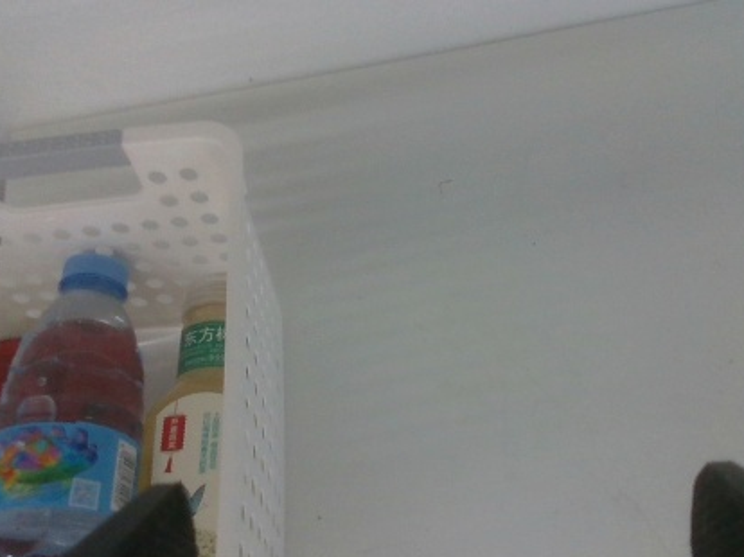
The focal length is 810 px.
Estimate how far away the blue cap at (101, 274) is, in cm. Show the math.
Real size ≈ 3.3 cm
Edge pixels: (63, 270), (127, 278)
Size in pixels = √((127 - 63)² + (278 - 270)²) = 64 px
Depth = focal length × real size / size in pixels = 810 × 3.3 / 64 = 41.8 cm
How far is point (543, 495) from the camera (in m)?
0.430
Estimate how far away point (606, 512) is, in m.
0.421
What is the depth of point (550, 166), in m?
0.541
